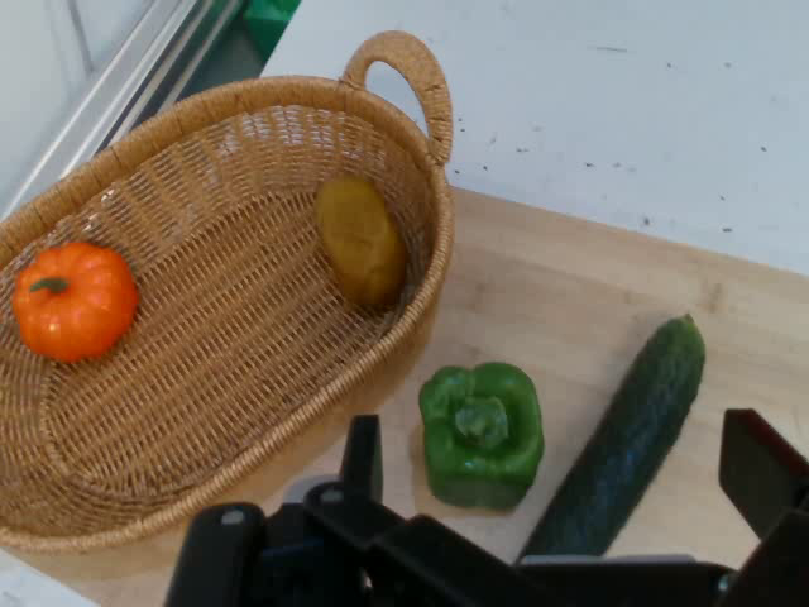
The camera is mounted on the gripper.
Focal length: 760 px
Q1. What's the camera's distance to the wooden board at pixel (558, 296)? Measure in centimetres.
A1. Approximately 52.2 centimetres

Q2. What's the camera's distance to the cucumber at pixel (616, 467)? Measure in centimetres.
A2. Approximately 41.6 centimetres

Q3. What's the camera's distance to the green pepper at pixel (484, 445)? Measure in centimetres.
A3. Approximately 40.2 centimetres

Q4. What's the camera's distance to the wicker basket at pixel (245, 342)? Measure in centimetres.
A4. Approximately 52.4 centimetres

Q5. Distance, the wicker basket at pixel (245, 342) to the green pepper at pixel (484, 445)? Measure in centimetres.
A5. Approximately 20.0 centimetres

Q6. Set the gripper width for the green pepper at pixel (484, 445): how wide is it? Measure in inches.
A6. Approximately 2.5 inches

